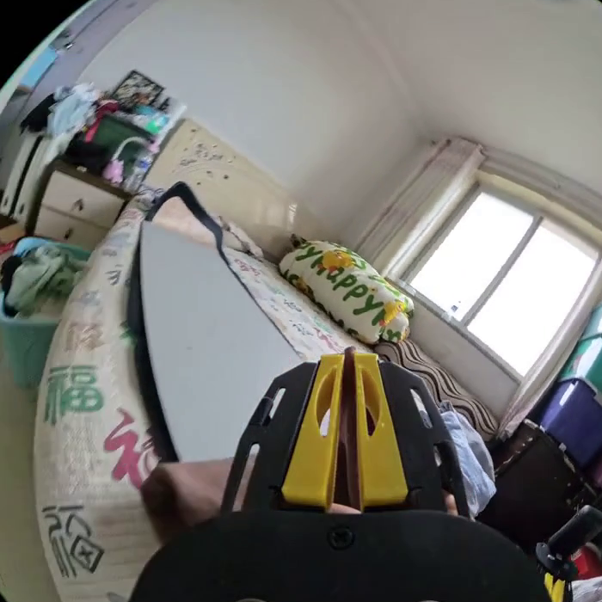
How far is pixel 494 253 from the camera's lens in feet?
6.80

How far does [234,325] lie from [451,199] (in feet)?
9.35

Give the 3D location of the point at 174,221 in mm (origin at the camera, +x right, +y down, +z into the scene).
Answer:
(-798, -514, 1410)

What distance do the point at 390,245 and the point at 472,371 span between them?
5.151 ft

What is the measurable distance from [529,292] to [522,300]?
0.385ft

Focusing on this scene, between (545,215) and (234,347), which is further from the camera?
(545,215)

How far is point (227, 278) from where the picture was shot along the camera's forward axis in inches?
47.26

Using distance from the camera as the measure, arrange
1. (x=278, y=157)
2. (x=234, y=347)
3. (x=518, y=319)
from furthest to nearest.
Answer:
(x=278, y=157) → (x=518, y=319) → (x=234, y=347)

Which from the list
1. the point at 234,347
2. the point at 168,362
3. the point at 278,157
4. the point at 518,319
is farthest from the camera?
the point at 278,157

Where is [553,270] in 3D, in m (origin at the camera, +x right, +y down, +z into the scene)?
(2.494, -0.473, 1.580)

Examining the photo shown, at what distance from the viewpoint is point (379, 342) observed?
1.92m

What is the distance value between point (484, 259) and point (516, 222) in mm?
666

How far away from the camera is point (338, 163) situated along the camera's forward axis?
2.62 metres

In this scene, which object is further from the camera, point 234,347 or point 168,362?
point 234,347

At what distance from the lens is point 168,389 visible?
1.227ft

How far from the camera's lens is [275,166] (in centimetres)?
233.4

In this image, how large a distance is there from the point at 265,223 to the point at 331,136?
1235mm

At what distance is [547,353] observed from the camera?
1.23m

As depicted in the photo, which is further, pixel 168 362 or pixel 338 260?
pixel 338 260

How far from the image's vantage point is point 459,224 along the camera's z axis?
97.01 inches

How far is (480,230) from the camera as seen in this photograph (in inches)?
89.25

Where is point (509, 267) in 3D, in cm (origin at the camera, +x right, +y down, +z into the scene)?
(211.7, -46.7, 191.0)

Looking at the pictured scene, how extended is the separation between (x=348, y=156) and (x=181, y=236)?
7.231ft
